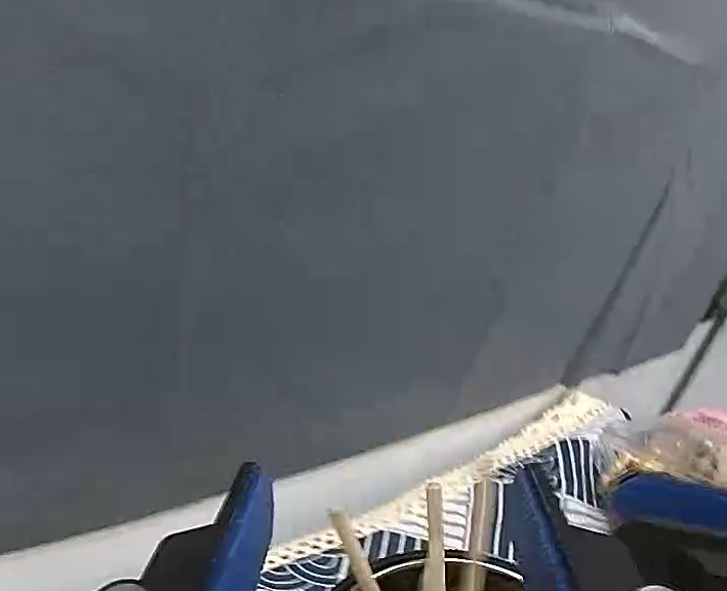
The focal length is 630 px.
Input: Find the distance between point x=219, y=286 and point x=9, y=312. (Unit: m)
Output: 0.098 metres
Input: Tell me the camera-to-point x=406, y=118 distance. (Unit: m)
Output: 0.289 metres
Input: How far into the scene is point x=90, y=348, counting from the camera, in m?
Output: 0.267 metres
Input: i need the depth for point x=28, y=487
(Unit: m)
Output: 0.288 metres
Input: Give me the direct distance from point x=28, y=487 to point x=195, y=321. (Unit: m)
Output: 0.131 metres
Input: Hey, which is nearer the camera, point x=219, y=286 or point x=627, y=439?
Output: point x=219, y=286
